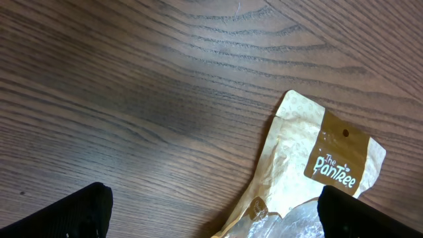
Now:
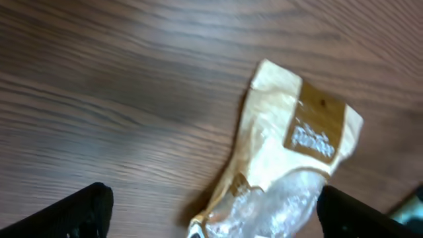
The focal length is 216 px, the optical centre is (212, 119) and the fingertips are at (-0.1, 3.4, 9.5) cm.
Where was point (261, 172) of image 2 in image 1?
[280, 199]
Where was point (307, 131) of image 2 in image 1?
[329, 161]
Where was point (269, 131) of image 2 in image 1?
[290, 159]
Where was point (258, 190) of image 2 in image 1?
[276, 216]
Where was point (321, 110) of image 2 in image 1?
[344, 140]
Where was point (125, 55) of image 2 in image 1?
[158, 78]
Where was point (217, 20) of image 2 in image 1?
[248, 52]
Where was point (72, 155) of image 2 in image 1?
[102, 166]
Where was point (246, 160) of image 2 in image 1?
[266, 185]
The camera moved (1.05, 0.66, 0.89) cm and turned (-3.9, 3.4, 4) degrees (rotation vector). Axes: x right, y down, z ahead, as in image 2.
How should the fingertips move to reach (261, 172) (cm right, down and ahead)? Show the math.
In image 1: (280, 199)
Lens distortion: small
Corrected for the turn = (280, 199) rotated by (3.9, -3.4, -4) degrees = (270, 177)
Disparity in x = 270 − 261 = 9 px, too small to triangulate
Depth by eye ≈ 19.6 cm
Right of the camera = (x − centre x) × depth ÷ focal length = (261 − 212) × 19.6 ÷ 216 = 4.4 cm
Down from the camera = (y − centre y) × depth ÷ focal length = (172 − 119) × 19.6 ÷ 216 = 4.8 cm
From the fingertips = (right, down, depth) − fingertips = (4.4, 4.8, 19.6) − (-0.1, 3.4, 9.5) = (4.5, 1.4, 10.1) cm
Would closing now pinch that exact spot? no
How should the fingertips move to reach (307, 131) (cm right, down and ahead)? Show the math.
In image 1: (329, 161)
Lens distortion: small
Corrected for the turn = (329, 161) rotated by (3.9, -3.4, -4) degrees = (314, 137)
Disparity in x = 314 − 307 = 7 px, too small to triangulate
Depth by eye ≈ 19.7 cm
Right of the camera = (x − centre x) × depth ÷ focal length = (307 − 212) × 19.7 ÷ 216 = 8.7 cm
Down from the camera = (y − centre y) × depth ÷ focal length = (131 − 119) × 19.7 ÷ 216 = 1.1 cm
From the fingertips = (right, down, depth) − fingertips = (8.7, 1.1, 19.7) − (-0.1, 3.4, 9.5) = (8.8, -2.3, 10.2) cm
Would closing now pinch that exact spot? no
